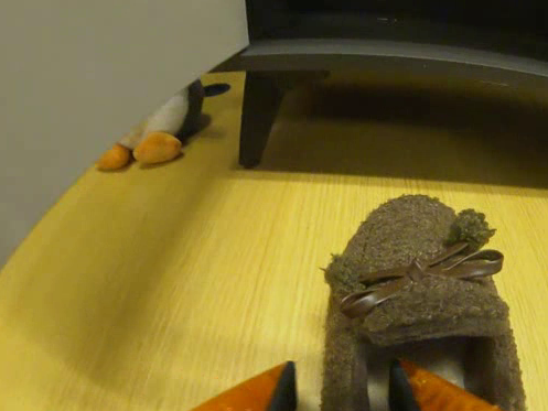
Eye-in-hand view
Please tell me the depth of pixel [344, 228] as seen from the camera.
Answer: The distance between the lens and pixel [344, 228] is 0.258 m.
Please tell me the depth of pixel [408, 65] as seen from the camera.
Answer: The distance between the lens and pixel [408, 65] is 0.207 m.
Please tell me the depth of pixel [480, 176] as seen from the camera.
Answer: The distance between the lens and pixel [480, 176] is 0.283 m.
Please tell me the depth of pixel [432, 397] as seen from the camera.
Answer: The distance between the lens and pixel [432, 397] is 0.099 m.
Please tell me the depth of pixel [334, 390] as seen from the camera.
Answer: The distance between the lens and pixel [334, 390] is 0.126 m.
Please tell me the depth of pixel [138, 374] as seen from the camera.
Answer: The distance between the lens and pixel [138, 374] is 0.187 m.
